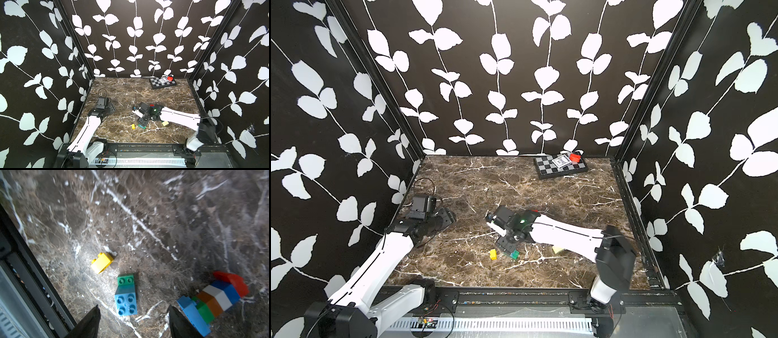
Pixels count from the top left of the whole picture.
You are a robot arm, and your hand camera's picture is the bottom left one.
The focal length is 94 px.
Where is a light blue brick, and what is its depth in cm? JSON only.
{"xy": [126, 304], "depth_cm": 14.2}
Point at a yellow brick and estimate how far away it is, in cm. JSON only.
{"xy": [101, 262], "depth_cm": 16.5}
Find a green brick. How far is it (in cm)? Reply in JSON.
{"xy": [126, 281], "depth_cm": 17.8}
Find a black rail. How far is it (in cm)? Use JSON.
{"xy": [33, 271], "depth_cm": 19.4}
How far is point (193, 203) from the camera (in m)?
0.194
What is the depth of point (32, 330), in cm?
19.6
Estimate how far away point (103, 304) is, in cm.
20.0
